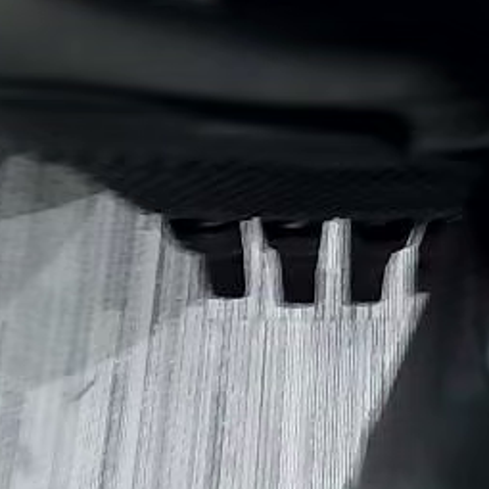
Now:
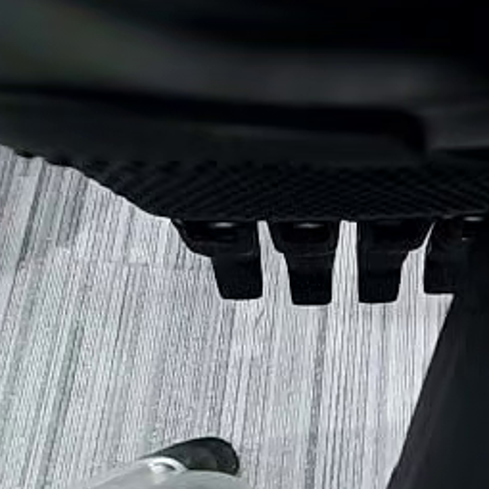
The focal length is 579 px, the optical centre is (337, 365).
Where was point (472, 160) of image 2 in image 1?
on the gripper
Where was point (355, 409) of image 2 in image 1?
out of view
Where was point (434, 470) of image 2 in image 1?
on the gripper
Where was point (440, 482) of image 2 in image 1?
on the gripper
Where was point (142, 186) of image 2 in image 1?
on the gripper
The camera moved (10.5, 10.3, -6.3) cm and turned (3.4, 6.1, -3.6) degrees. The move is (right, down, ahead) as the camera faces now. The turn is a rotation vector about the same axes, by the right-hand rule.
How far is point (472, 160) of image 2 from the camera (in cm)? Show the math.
Same point in image 1: it moves with the camera, so can't triangulate
Estimated depth ≈ 6.0 cm
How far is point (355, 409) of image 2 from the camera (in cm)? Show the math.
Same point in image 1: out of view, so can't triangulate
Estimated depth ≈ 65.1 cm
